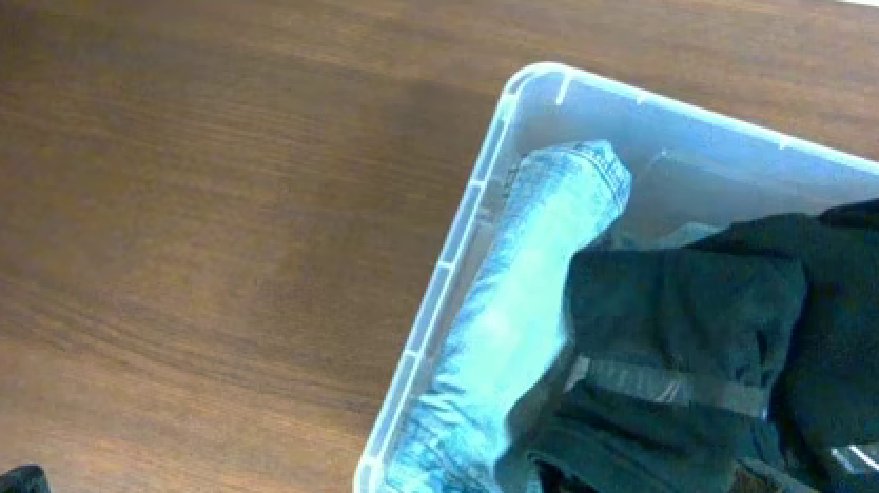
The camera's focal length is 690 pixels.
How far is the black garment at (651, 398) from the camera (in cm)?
33.8
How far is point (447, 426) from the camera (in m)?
0.345
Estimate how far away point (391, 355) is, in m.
0.484
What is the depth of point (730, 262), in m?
0.341
